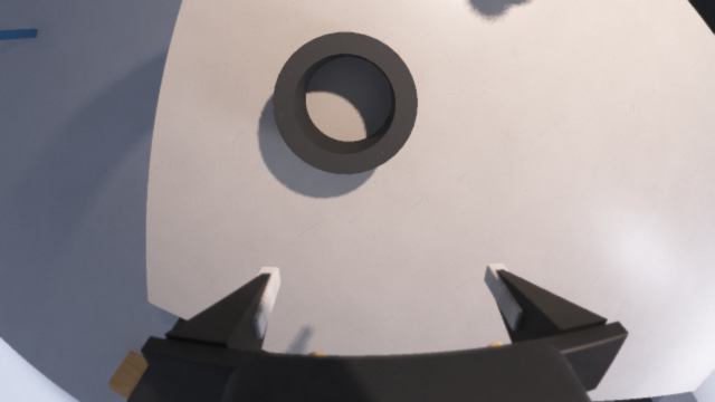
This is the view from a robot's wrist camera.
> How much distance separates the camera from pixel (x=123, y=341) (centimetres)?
184.4 centimeters
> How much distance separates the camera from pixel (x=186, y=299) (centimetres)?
37.5 centimeters
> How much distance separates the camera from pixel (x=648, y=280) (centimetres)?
34.3 centimeters
